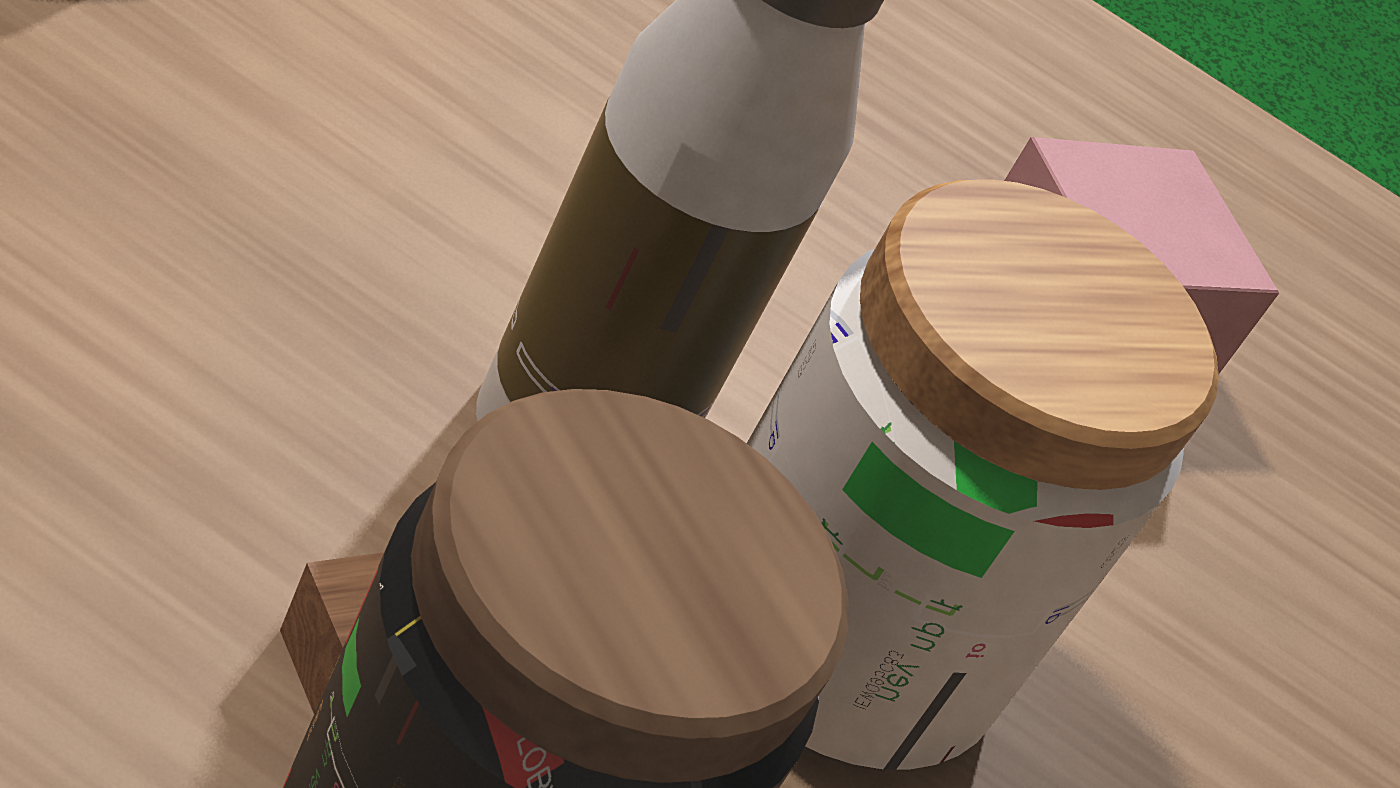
<question>how far is it the spot at (1183, 291) to the jar seen at (587, 613)
Use a full sentence.</question>
<answer>The estimated distance from the jar seen at (587, 613) to the spot at (1183, 291) is 15.6 centimeters.</answer>
<question>Taking 80 centimeters as the threshold, is the spot at (666, 29) beyond it from the camera? (yes/no)</question>
<answer>no</answer>
<question>So how far is the spot at (490, 660) from the spot at (251, 423)? Use a full sentence.</question>
<answer>The estimated distance from the spot at (251, 423) to the spot at (490, 660) is 15.8 centimeters.</answer>
<question>Which of the two, the spot at (1108, 351) or the jar seen at (587, 613), is further from the camera? Use a full sentence.</question>
<answer>Out of the spot at (1108, 351) and the jar seen at (587, 613), the one further from the camera is the spot at (1108, 351).</answer>
<question>How far off is the spot at (509, 412) from the spot at (1001, 709)? Reply in plain English.</question>
<answer>Straight-line distance, the spot at (1001, 709) to the spot at (509, 412): 15.4 centimeters.</answer>
<question>How far into the scene is the spot at (1001, 709), counting from the camera? Use a full sentence.</question>
<answer>The estimated depth of the spot at (1001, 709) from the camera is 46.8 centimeters.</answer>
